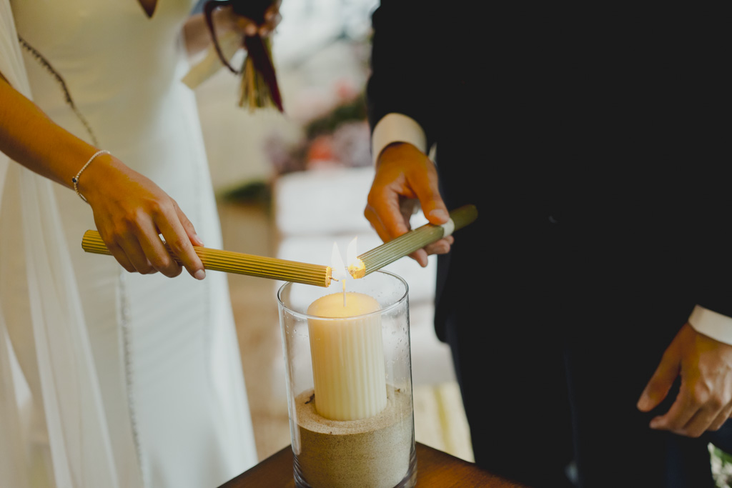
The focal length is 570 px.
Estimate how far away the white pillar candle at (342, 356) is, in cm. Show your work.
Edges: (341, 292), (353, 420)
Actual span ≈ 12.8 cm
Span in pixels = √((353 - 341)² + (420 - 292)²) = 129 px
Distance = focal length × actual span / span in pixels = 570 × 12.8 / 129 = 56.6 cm
